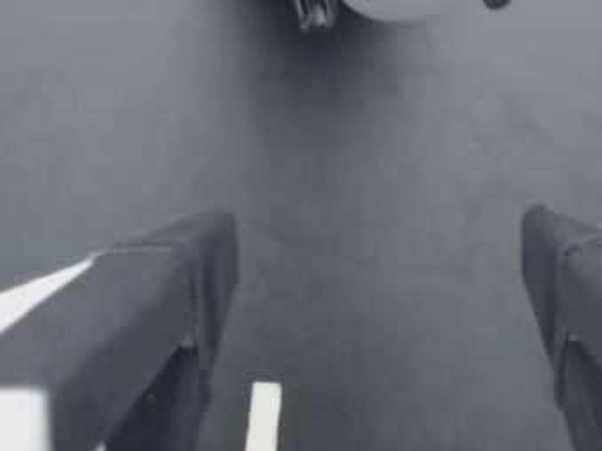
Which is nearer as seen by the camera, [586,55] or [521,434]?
[521,434]

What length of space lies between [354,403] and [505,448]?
48 millimetres

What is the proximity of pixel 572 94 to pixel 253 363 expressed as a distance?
19.0 cm

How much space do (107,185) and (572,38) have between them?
0.22 metres

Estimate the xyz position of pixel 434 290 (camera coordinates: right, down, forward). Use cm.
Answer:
(4.5, 2.2, 38.5)

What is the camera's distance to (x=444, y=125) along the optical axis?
0.45 meters

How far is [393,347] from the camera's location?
1.204 ft

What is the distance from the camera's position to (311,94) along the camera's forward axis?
17.90 inches

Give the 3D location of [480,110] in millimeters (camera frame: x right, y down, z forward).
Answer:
(72, -46, 453)

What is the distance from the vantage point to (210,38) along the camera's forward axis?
479mm

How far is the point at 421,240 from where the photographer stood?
15.79 inches

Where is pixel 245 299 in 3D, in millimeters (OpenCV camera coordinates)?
(-18, 24, 378)

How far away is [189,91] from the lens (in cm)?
45.3

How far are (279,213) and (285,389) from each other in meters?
0.08

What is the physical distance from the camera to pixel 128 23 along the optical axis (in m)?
0.48

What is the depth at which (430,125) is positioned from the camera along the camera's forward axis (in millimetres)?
445

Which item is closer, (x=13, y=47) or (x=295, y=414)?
(x=295, y=414)

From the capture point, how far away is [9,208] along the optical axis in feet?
1.32

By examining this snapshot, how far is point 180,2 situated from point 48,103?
8.4 cm

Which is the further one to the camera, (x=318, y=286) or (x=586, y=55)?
(x=586, y=55)

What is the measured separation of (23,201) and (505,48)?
0.693ft
